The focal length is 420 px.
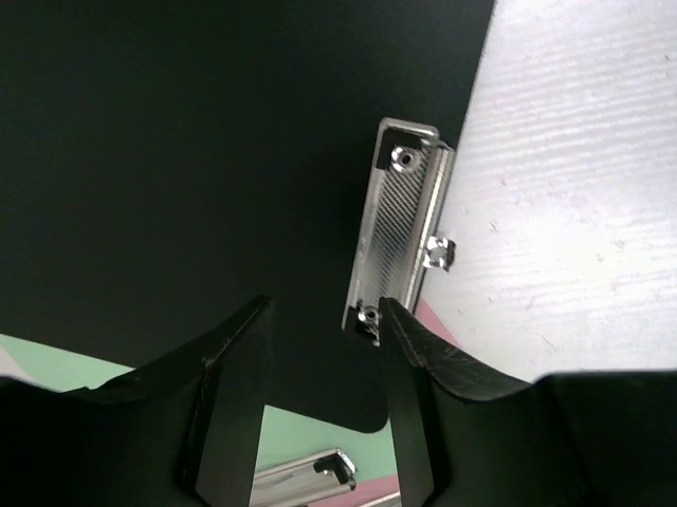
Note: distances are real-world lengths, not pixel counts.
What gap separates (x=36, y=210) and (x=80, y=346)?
3.26 inches

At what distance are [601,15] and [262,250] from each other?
0.153 meters

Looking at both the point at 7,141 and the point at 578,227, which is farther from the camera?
the point at 7,141

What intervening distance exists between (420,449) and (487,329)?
0.124 meters

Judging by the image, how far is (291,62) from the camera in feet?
0.509

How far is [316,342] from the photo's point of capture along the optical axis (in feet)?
0.673

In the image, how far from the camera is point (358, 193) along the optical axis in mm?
171

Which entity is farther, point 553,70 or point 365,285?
point 365,285

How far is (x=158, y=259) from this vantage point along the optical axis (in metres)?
0.203

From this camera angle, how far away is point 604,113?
14.3 centimetres

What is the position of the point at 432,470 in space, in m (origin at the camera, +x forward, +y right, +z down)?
(0.066, 0.015, 0.034)

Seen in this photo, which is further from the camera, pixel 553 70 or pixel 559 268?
pixel 559 268

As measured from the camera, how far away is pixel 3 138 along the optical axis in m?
0.192

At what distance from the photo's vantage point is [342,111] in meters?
0.159

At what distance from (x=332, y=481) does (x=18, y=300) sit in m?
0.208

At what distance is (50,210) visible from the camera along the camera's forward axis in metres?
0.204

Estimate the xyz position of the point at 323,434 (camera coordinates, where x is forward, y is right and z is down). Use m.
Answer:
(0.230, -0.010, 0.098)
